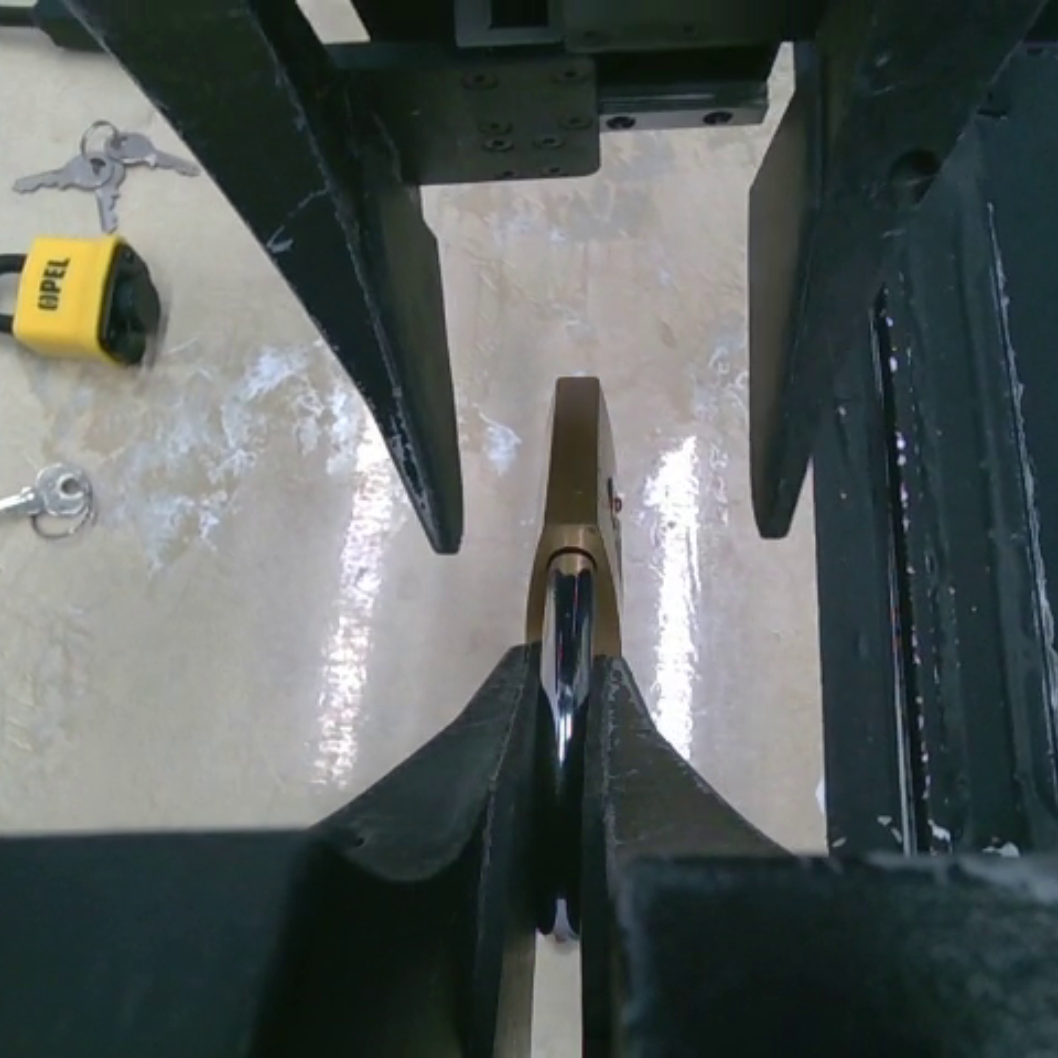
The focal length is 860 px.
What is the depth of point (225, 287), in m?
0.366
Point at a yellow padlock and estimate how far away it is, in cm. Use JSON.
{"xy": [87, 298], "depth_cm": 32.5}
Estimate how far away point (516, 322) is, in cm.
38.5
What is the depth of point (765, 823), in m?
0.336
